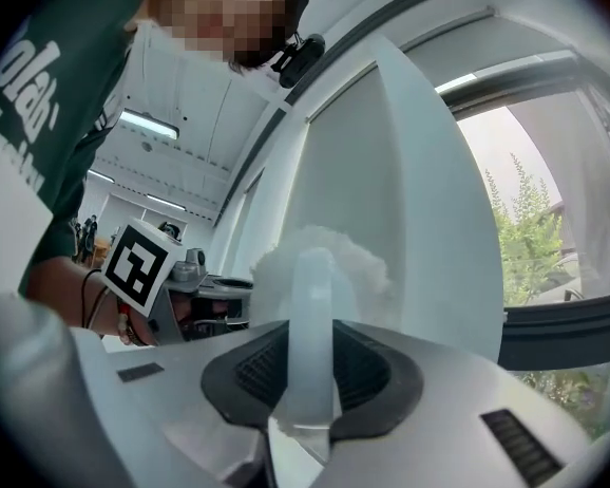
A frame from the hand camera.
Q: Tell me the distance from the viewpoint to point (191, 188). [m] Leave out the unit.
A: 3.22
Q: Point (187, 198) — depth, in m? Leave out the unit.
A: 3.52
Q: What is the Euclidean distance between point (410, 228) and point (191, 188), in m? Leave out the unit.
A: 4.30
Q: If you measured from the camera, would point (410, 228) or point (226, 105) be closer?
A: point (410, 228)
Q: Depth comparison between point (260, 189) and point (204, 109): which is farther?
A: point (204, 109)
